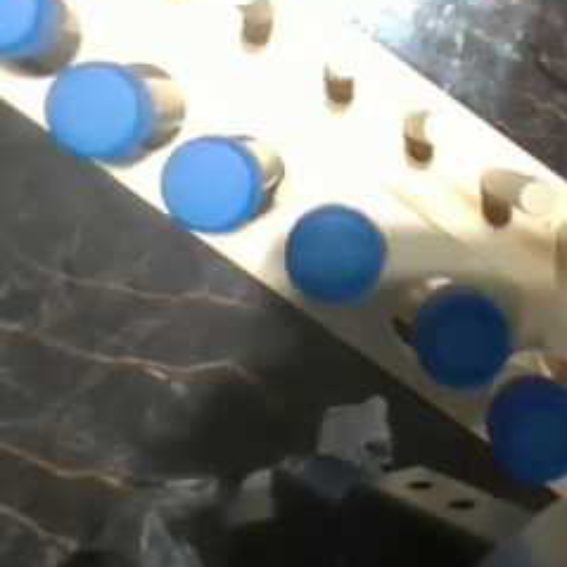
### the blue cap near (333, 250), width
2.1 cm

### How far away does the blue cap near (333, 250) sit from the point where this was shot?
22.3 cm

